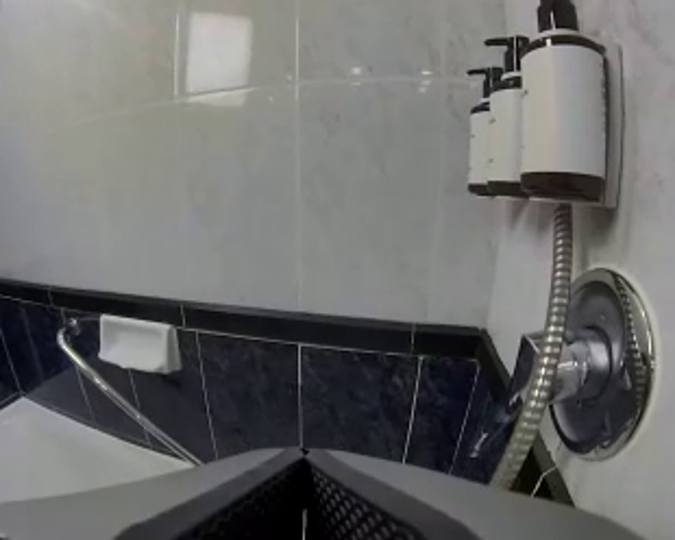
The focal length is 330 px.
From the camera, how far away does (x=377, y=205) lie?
0.525 metres

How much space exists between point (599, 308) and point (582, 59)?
17.6cm

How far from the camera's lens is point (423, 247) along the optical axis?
0.529m

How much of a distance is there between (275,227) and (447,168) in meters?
0.300

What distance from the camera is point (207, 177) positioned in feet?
1.840

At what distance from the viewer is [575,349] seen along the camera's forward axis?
21.3 cm

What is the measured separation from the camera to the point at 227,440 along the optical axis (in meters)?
0.716

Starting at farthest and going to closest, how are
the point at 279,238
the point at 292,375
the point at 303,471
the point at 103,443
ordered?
the point at 103,443 → the point at 292,375 → the point at 279,238 → the point at 303,471

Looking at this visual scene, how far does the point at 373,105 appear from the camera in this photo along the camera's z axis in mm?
489

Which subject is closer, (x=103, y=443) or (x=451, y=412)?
(x=451, y=412)

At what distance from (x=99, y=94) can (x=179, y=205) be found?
0.327 metres

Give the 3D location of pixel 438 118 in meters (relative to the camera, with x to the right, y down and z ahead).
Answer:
(0.158, -0.233, 0.477)

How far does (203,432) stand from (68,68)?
3.081 feet

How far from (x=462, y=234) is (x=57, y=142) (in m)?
0.900

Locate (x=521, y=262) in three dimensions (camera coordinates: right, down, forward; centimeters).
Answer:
(24.1, -1.1, 40.5)

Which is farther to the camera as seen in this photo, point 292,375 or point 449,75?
point 292,375

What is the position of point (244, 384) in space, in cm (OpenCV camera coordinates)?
(-19.6, 24.5, 66.1)

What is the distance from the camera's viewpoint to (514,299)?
423mm

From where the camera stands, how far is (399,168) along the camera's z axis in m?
0.506

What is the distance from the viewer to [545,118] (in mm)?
199

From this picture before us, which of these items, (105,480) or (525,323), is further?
(105,480)

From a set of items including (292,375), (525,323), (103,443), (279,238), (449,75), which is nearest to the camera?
(525,323)

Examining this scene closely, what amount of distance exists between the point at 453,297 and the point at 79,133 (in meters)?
0.850
